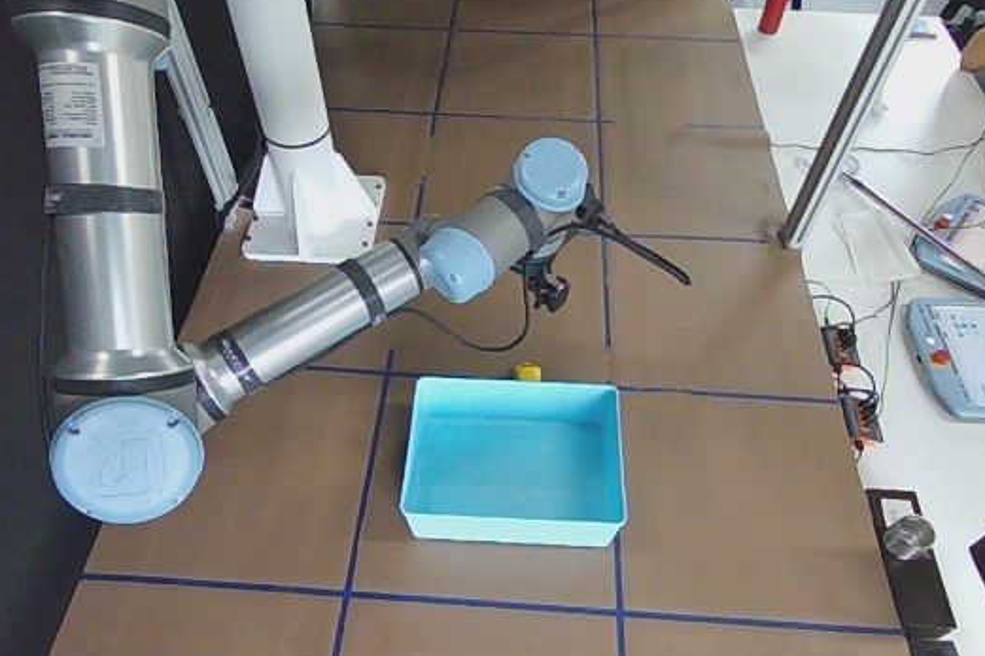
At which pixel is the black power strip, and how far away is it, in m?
(863, 426), 1.276 m
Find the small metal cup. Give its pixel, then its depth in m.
(906, 537), 1.083 m
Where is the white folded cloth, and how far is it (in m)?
(866, 244), 1.592 m
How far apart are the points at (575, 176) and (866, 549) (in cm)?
75.8
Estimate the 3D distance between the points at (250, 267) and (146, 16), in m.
0.879
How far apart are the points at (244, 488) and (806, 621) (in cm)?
87.2
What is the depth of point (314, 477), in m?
1.133
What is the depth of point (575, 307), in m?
1.351
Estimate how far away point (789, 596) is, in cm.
102.2
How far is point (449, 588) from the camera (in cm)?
102.7
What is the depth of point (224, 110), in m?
1.284
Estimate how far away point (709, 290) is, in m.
1.376
